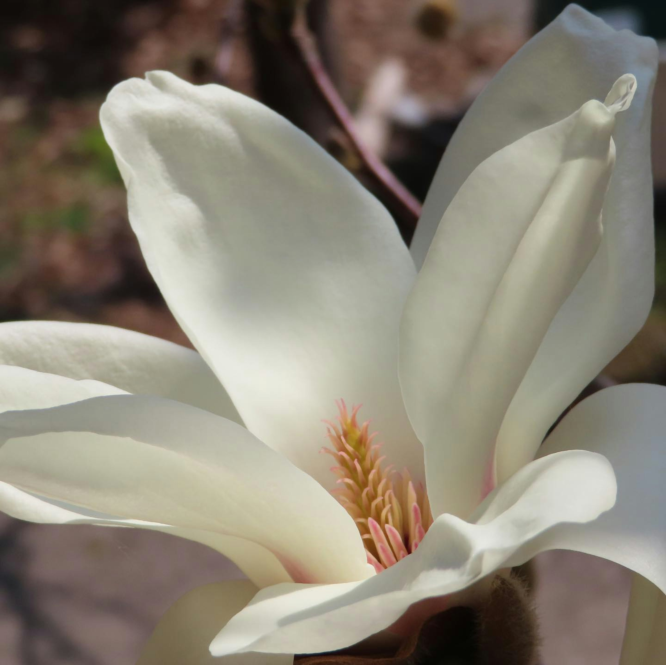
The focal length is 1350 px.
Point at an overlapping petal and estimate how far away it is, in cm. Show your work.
Pixel: (624, 208)
Edge pixels: (531, 458), (571, 5)
Size in the image = sqrt((571 - 531)^2 + (458 - 5)^2) = 455 px
True size ≈ 7.2 cm
Distance = focal length * true size / size in the image = 1350 * 7.2 / 455 = 21.4 cm
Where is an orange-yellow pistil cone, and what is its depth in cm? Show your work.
Pixel: (376, 492)
Edge pixels: (336, 403), (405, 555)
Size in the image = sqrt((405 - 336)^2 + (555 - 403)^2) = 167 px
True size ≈ 2.9 cm
Distance = focal length * true size / size in the image = 1350 * 2.9 / 167 = 23.4 cm
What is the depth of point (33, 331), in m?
0.223
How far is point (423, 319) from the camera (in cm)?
20.3
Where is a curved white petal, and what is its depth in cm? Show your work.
Pixel: (500, 293)
Edge pixels: (433, 512), (630, 76)
Size in the image = sqrt((630 - 433)^2 + (512 - 76)^2) = 478 px
True size ≈ 7.0 cm
Distance = focal length * true size / size in the image = 1350 * 7.0 / 478 = 19.8 cm
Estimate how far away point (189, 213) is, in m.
0.235
